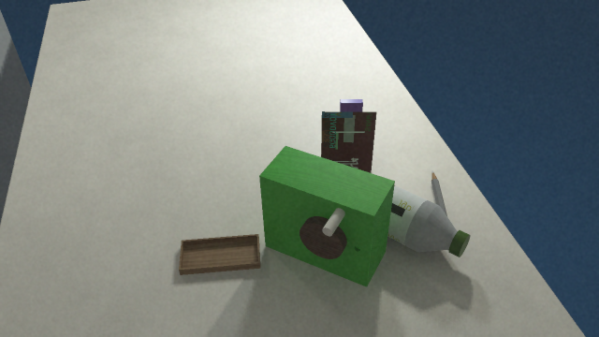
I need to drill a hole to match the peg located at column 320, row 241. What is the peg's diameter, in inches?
2 in
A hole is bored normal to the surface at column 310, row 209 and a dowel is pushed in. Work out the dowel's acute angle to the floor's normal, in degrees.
90 degrees
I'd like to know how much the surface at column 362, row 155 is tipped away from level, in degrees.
90 degrees
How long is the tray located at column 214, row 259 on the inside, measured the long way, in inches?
4 in
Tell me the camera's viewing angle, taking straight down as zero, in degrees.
49 degrees
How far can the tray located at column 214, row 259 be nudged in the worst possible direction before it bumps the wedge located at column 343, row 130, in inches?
6 in
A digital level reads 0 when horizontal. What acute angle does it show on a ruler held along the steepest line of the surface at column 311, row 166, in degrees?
0 degrees
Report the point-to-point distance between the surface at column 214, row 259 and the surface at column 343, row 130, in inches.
9 in
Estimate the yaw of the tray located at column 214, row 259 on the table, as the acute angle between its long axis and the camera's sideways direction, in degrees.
5 degrees
